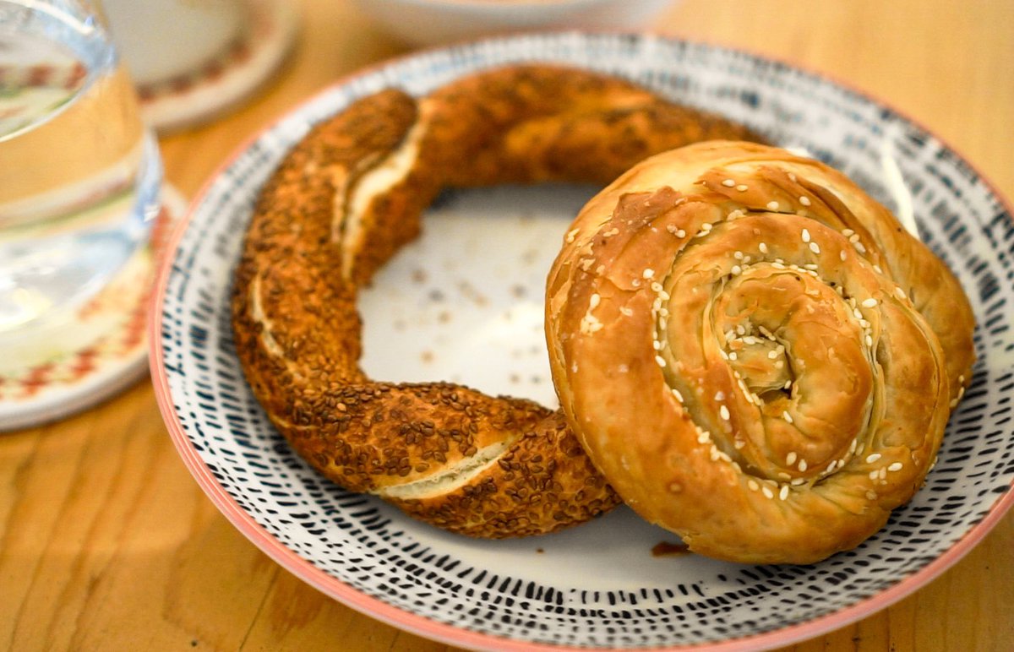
<question>Let me know the depth of the flaky pastry layer. Report lengths in millimeters.</question>
<answer>about 315 millimetres</answer>
<question>Check whether the width of the sesame seed bagel at column 366, row 227 is under 60 millimetres. (yes/no)</question>
<answer>no</answer>
<question>narrower than 40 millimetres, the flaky pastry layer? (yes/no)</question>
<answer>no</answer>
<question>How far do you reckon the sesame seed bagel at column 366, row 227 is from the flaky pastry layer at column 755, row 352 (millimeters)?</question>
<answer>about 131 millimetres</answer>
